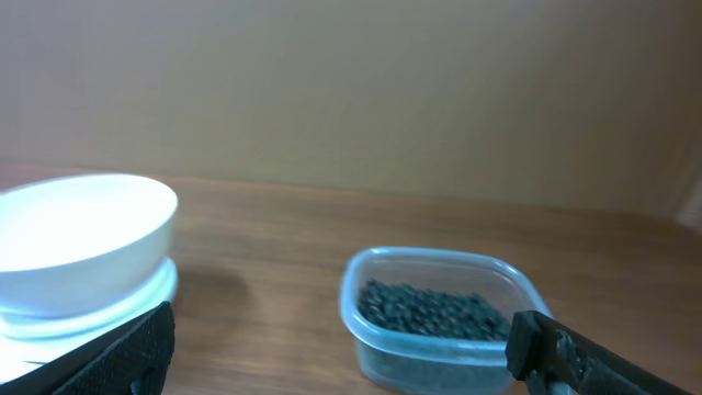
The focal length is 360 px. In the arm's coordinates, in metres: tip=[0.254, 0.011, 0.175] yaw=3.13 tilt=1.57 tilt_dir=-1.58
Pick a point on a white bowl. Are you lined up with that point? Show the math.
White bowl: at (86, 224)
Where the gripper would land, going straight down: below the picture
Error right in the picture ≈ -0.267 m
Error up in the picture ≈ 0.249 m
Picture right, in the arm's axes = (cos(yaw), sin(yaw)) = (cos(3.13), sin(3.13)) = (-1.000, 0.012)
Picture up, in the arm's axes = (-sin(yaw), cos(yaw)) = (-0.012, -1.000)
Move = error right × picture right + error up × picture up = -0.267 × (-1.000, 0.012) + 0.249 × (-0.012, -1.000) = (0.264, -0.252) m
Goal = tip + move = (0.254, 0.011) + (0.264, -0.252) = (0.518, -0.241) m
Length of the move = √(0.264² + (-0.252)²) = 0.365 m
Lined up (within 0.02 m)? 0.365 ≥ 0.02, so no
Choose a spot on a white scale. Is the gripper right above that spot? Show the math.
White scale: at (37, 339)
Where the gripper would land, going straight down: below the picture
Error right in the picture ≈ -0.233 m
Error up in the picture ≈ 0.130 m
Picture right, in the arm's axes = (cos(yaw), sin(yaw)) = (cos(3.13), sin(3.13)) = (-1.000, 0.012)
Picture up, in the arm's axes = (-sin(yaw), cos(yaw)) = (-0.012, -1.000)
Move = error right × picture right + error up × picture up = -0.233 × (-1.000, 0.012) + 0.130 × (-0.012, -1.000) = (0.231, -0.133) m
Goal = tip + move = (0.254, 0.011) + (0.231, -0.133) = (0.485, -0.122) m
Length of the move = √(0.231² + (-0.133)²) = 0.267 m
Lined up (within 0.02 m)? 0.267 ≥ 0.02, so no
